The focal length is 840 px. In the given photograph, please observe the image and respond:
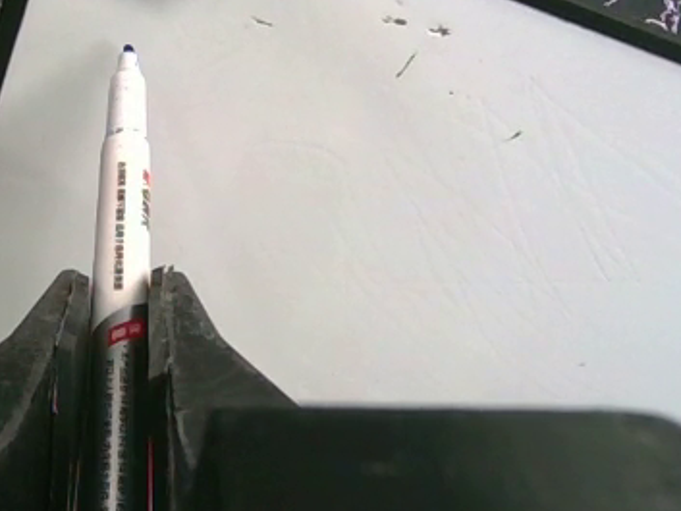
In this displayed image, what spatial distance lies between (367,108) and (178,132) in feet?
0.17

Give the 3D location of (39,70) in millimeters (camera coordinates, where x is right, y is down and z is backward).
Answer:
(-77, -47, -203)

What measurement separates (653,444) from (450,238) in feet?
0.73

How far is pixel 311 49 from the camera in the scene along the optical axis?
20.9 cm

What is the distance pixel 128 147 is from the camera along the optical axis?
15.6 cm

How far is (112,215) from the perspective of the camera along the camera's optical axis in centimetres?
14.7

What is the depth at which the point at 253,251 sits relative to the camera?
25.4 cm

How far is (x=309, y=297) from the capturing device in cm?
26.8

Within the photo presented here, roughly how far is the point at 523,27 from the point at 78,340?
149mm

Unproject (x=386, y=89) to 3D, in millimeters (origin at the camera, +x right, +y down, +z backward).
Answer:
(11, -43, -221)

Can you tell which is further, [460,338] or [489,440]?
[460,338]

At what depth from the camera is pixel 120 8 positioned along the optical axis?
0.20 metres

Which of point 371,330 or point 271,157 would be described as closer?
point 271,157

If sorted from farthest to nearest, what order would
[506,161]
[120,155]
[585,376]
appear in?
[585,376] → [506,161] → [120,155]

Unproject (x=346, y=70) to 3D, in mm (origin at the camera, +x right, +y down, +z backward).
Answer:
(1, -47, -215)

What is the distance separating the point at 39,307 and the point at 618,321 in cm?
22.1

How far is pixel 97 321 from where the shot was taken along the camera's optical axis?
0.436ft

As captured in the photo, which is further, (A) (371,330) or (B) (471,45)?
(A) (371,330)

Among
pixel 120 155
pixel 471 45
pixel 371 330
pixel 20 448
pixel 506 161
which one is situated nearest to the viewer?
pixel 20 448

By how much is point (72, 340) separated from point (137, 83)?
0.250 ft

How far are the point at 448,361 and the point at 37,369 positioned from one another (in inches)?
8.57

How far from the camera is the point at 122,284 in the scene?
0.449ft

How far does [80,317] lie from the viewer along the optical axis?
121 mm
